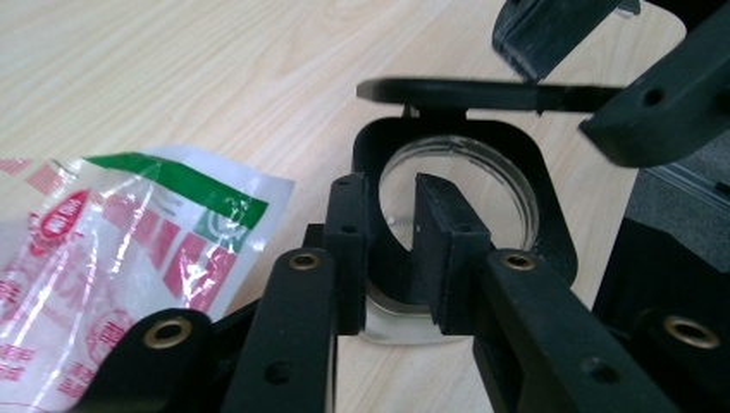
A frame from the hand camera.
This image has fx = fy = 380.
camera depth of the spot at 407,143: 5.4 in
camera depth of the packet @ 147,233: 5.5 in
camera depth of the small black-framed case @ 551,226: 4.7 in
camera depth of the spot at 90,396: 1.8 in
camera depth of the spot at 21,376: 4.9 in
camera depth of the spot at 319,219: 8.4 in
